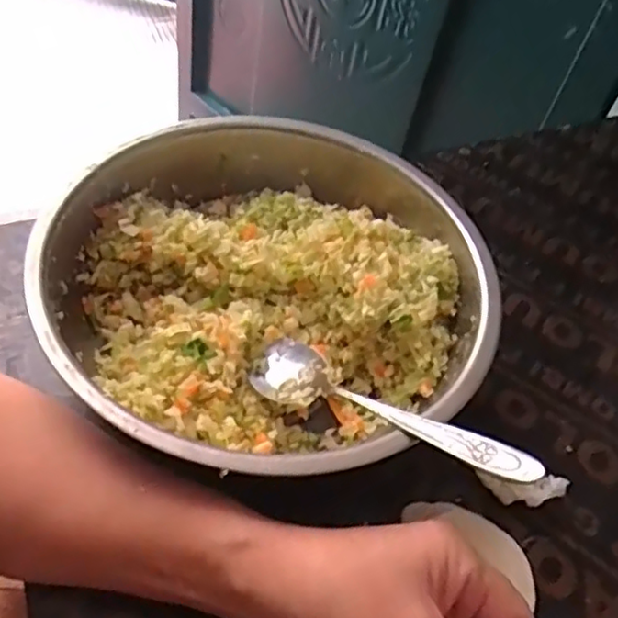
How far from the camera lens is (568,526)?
374mm

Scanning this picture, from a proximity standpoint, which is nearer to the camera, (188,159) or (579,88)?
(188,159)

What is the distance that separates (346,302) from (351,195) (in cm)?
9.5

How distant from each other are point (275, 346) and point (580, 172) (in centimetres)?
35.4

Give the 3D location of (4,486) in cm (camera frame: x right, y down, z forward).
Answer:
(-13.5, 7.8, 28.3)

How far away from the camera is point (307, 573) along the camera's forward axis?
0.866 ft

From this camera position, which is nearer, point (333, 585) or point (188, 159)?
point (333, 585)

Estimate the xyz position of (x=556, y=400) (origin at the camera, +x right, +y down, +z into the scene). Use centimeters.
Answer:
(15.6, 5.8, 42.9)

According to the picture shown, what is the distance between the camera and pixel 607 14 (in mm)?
591

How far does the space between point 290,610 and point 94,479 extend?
10.3cm

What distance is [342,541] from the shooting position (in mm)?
278

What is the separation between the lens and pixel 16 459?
29.0 centimetres

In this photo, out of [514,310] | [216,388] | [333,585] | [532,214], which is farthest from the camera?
[532,214]

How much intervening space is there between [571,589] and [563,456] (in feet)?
0.253

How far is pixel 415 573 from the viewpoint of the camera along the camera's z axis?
26.9 centimetres

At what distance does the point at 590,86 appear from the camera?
632 mm

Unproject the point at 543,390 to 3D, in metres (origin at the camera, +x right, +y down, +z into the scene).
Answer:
(0.149, 0.052, 0.432)

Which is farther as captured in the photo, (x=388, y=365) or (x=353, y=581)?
(x=388, y=365)

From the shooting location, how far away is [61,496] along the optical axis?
0.284 metres

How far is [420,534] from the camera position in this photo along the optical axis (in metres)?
0.284

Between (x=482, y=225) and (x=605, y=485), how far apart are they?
220 millimetres

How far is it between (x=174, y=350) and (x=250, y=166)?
15.2 centimetres

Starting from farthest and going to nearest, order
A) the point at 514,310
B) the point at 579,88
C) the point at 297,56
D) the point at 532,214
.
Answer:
the point at 297,56 > the point at 579,88 > the point at 532,214 > the point at 514,310
